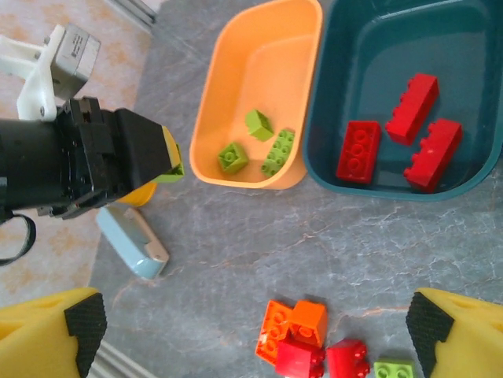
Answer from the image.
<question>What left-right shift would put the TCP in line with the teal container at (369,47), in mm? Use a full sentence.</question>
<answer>The arm's lateral step to align the jaws with the teal container at (369,47) is 139 millimeters right.</answer>
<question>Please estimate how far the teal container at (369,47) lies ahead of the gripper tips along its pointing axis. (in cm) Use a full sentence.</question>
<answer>The remaining forward travel before the fingers are even with the teal container at (369,47) is 33.6 centimeters.</answer>
